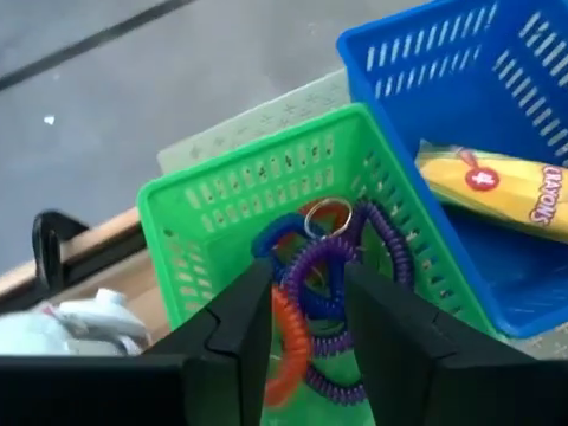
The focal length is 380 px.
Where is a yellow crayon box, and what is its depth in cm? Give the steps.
Position in the image: (529, 201)
Edges: (518, 230), (532, 160)
Apparent size = sqrt((532 - 518)^2 + (230 - 160)^2) = 71 px
Physical size ≈ 3.6 cm
Distance = focal length * physical size / apparent size = 380 * 3.6 / 71 = 19.3 cm
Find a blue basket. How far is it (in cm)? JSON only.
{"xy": [482, 71], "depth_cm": 22.8}
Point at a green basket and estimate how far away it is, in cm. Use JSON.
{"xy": [233, 207], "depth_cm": 19.9}
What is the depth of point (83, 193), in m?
1.389
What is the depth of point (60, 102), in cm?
153.9
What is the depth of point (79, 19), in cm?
168.8
